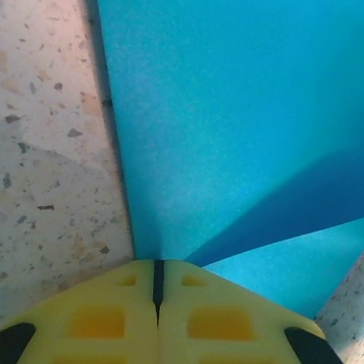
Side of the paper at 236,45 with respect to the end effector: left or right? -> Right.
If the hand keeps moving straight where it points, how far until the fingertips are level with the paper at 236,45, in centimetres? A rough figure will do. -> 2 centimetres.
